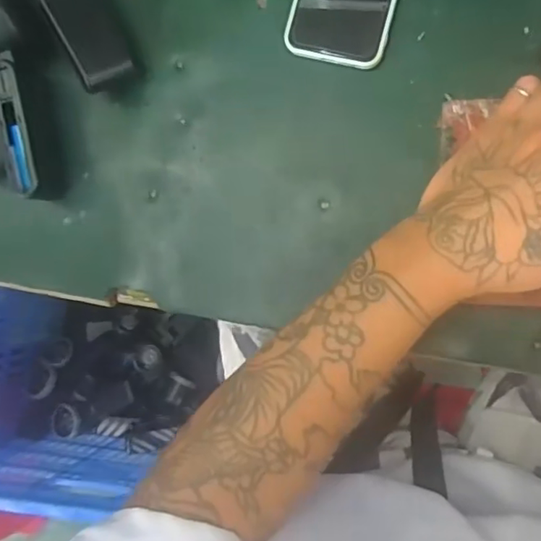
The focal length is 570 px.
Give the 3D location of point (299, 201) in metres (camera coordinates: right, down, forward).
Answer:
(0.022, -0.051, 0.411)

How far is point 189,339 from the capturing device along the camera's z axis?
3.442ft

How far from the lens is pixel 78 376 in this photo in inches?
43.19

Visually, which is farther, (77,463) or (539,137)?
(77,463)

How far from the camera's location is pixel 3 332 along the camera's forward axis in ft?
3.29

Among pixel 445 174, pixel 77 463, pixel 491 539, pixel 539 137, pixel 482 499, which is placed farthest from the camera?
pixel 77 463

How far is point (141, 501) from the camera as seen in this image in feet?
1.13

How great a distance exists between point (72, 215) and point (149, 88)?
0.11 m

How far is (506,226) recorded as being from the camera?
0.29 meters

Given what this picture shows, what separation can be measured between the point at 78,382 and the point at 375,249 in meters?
0.90

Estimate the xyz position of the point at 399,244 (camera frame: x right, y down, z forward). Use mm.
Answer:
(74, -15, 319)

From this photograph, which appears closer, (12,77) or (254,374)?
(254,374)

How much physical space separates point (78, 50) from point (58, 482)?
698 mm

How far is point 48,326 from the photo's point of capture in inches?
43.00

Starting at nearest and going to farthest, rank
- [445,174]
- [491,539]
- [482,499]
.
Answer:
[445,174] → [491,539] → [482,499]

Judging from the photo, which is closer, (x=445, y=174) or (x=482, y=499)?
(x=445, y=174)

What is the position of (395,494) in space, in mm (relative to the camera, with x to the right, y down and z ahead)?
(92, 161, 427)

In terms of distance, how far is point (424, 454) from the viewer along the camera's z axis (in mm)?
501

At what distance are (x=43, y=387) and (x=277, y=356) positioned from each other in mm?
837

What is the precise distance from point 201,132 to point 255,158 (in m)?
0.05

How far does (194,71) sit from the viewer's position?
0.43 meters

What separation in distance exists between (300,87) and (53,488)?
735mm

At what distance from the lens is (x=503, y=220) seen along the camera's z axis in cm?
28.9
